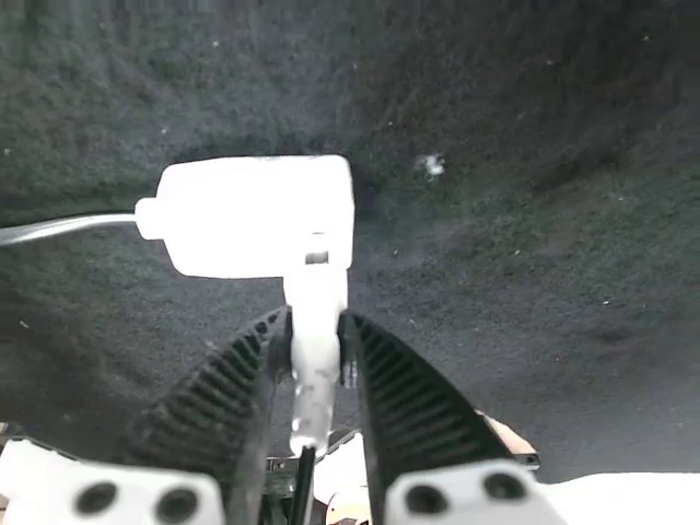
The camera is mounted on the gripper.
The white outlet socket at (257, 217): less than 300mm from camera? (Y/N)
Y.
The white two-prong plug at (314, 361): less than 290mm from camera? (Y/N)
Y.
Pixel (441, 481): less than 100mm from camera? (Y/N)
Y.
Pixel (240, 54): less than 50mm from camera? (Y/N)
N.
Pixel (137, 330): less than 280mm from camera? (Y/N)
Y.
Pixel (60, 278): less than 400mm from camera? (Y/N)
Y.
